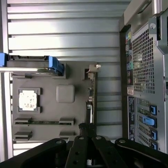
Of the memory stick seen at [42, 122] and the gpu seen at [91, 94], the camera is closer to the gpu.
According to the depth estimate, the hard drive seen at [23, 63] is 21 cm from the camera.
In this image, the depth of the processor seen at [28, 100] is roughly 34 cm.
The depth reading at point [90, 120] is 28 cm.
